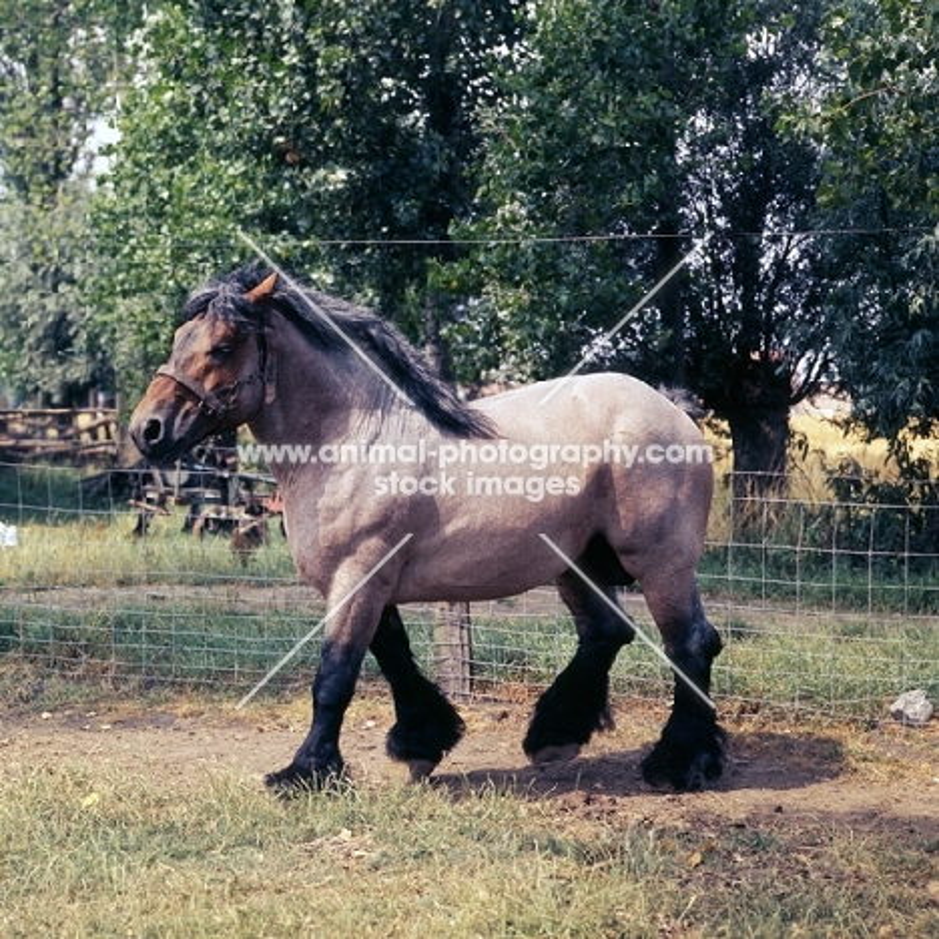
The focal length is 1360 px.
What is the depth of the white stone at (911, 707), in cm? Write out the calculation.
Opposite edges: (889, 709), (933, 709)
Real size ≈ 22.6 cm
Size in the image = 933 - 889 = 44 px
Distance = focal length · real size / size in the image = 1360 · 22.6 / 44 = 698.5 cm
